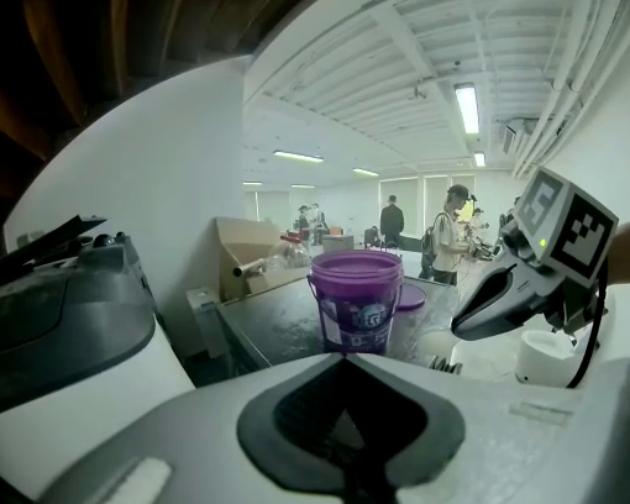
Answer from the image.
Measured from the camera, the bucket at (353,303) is 0.9 ft away.
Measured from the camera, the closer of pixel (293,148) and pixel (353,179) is pixel (293,148).
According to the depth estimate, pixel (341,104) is 6.9 ft from the camera.
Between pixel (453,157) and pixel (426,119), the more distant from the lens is pixel (453,157).
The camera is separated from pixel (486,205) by 10.8 ft.
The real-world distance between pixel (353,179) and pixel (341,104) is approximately 8.3 ft.
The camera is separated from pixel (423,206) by 14.1 ft.
